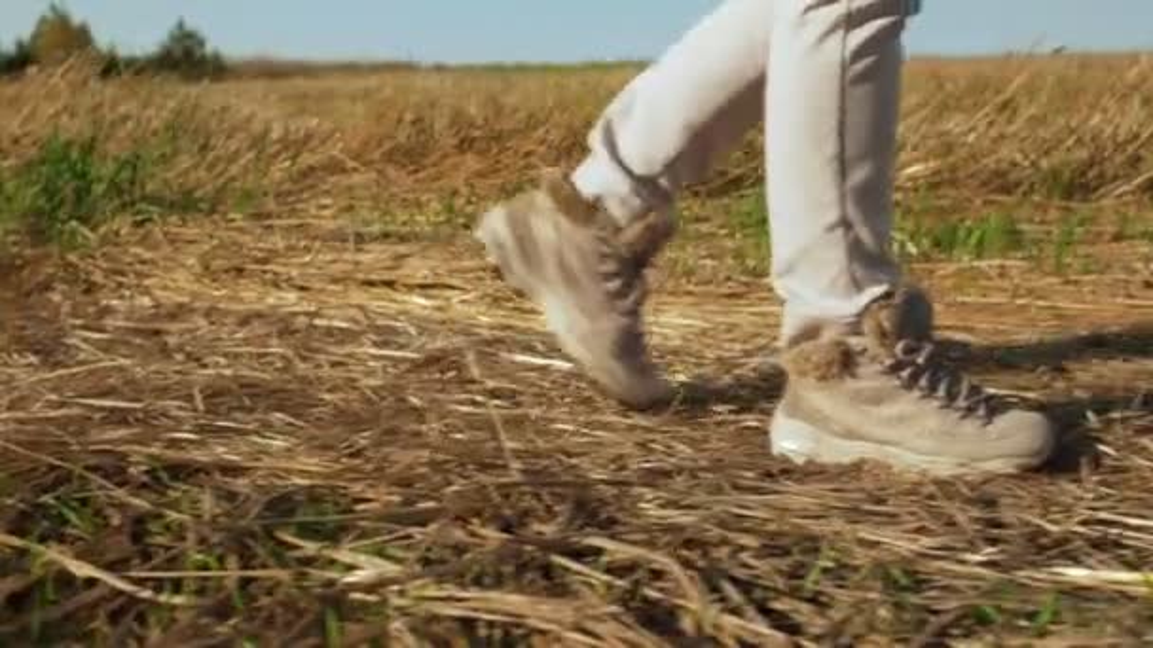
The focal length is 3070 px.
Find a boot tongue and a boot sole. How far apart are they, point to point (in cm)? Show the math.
Boot tongue: pixel (897, 319), depth ≈ 307.5 cm
Boot sole: pixel (856, 451), depth ≈ 308.9 cm
Gap in the image plane ≈ 13.9 cm
Depth gap = 308.9 - 307.5 = 1.4 cm
Straight-line distance = √(gap in the image plane² + depth gap²) = √(13.9² + 1.4²) = 14.0 cm
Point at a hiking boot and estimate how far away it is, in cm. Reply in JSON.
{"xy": [896, 402], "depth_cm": 307.4}
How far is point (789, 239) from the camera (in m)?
3.08
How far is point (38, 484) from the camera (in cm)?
289.8
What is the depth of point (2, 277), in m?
4.49
